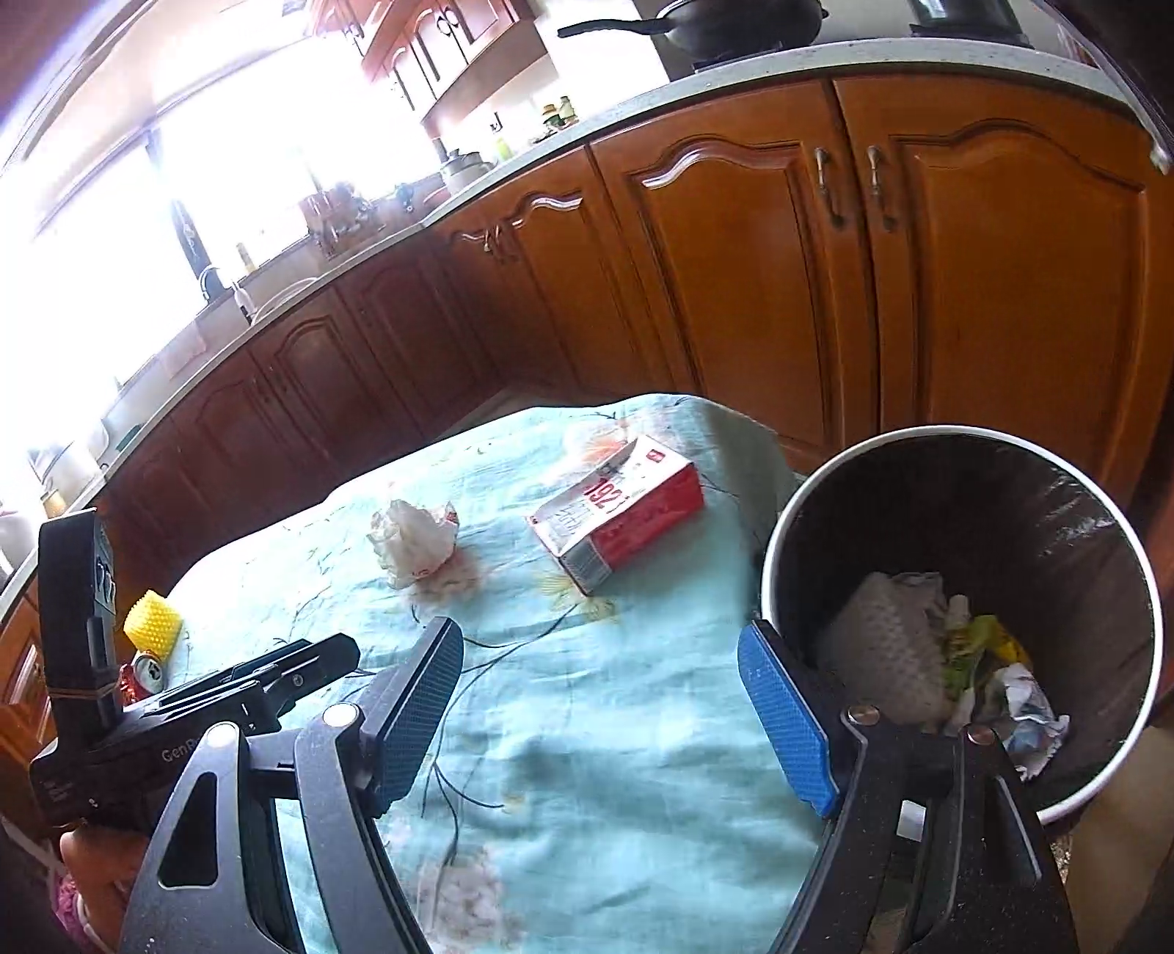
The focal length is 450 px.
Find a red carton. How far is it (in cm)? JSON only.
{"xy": [646, 488], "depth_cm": 21.5}
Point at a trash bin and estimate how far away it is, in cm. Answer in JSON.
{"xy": [910, 521], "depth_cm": 20.6}
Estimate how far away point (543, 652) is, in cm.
20.3
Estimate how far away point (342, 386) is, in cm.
116.1
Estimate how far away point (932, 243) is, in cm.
34.8
